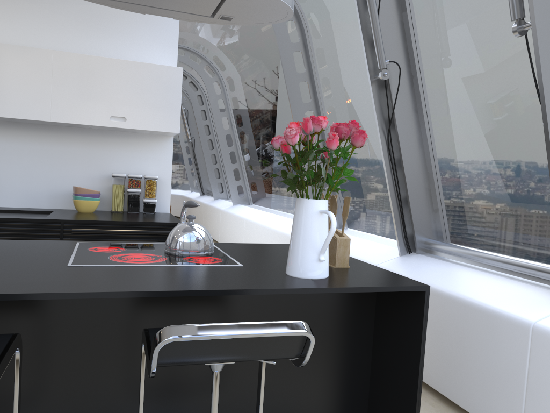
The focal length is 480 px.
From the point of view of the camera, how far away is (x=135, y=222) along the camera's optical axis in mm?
3262

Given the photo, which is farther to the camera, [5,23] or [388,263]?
[5,23]

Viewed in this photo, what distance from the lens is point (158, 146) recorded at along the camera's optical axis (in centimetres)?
407

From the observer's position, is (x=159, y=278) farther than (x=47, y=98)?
No

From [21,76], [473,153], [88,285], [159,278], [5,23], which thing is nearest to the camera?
[88,285]

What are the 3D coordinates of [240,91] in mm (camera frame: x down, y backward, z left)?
(-1745, -7247, 527)

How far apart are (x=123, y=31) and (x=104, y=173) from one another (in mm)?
1174

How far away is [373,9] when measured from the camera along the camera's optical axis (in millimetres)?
3112

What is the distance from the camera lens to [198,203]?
399 inches

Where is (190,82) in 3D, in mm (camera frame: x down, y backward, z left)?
(-2454, -9402, 1670)

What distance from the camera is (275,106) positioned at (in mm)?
5991

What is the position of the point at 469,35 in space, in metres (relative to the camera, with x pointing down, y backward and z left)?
(-0.99, -2.76, -1.13)

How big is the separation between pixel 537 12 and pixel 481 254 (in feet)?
4.73

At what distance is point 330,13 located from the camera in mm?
4183

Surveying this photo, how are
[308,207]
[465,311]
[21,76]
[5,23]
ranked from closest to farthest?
[308,207]
[465,311]
[21,76]
[5,23]

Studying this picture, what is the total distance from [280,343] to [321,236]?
0.58 m

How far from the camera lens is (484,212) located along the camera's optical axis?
3.00m

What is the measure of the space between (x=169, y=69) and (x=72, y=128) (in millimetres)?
928

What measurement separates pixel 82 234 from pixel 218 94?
5.24 meters

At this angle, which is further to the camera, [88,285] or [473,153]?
[473,153]

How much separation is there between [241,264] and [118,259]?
0.48m

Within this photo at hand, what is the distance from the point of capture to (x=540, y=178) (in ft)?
8.37

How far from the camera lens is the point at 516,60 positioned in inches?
98.6
